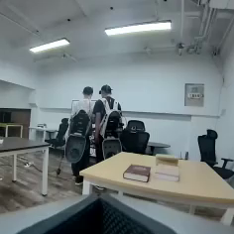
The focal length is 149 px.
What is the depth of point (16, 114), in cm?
575.4
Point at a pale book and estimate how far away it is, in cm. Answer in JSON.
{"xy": [166, 168], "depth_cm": 103.9}
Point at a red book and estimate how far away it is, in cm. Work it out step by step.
Position in the image: (136, 174)
Opposite edges: (124, 171), (150, 174)
Apparent size = √((150 - 124)² + (174 - 171)²) = 26 px
Physical size ≈ 16.2 cm
Depth = focal length · physical size / apparent size = 149 · 16.2 / 26 = 92.8 cm
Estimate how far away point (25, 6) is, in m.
2.58
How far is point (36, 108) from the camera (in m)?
5.34
